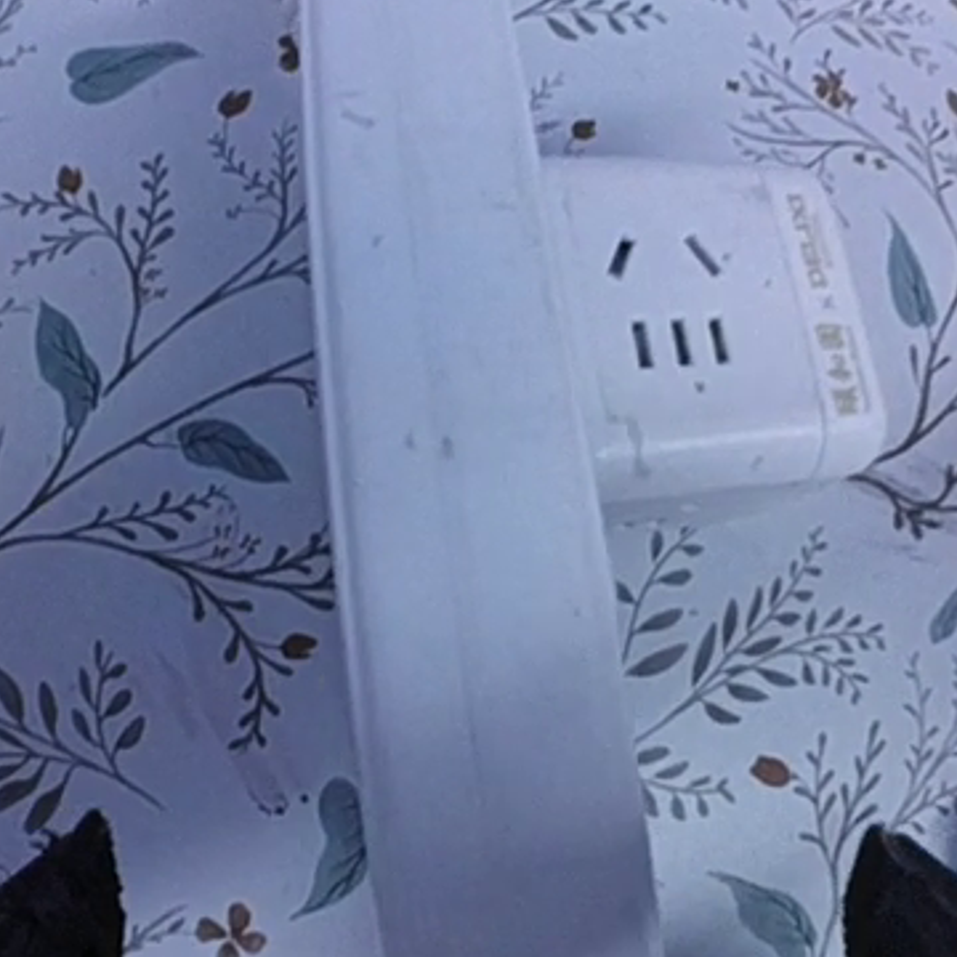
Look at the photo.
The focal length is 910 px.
[request] For a person facing the camera, which one is on their right, the strip at x=463, y=554 or the white cube at x=703, y=338?
[reply] the strip
[request] Quick one: tapping the white cube at x=703, y=338 to move it farther from the strip at x=463, y=554. left or right side, as seen in the image?
[reply] left
[request] Plotting raw top-origin pixel (x, y) centers on a standard y-up chart, which point sits nearer the chart's top, the white cube at x=703, y=338 or the strip at x=463, y=554?
[reply] the strip
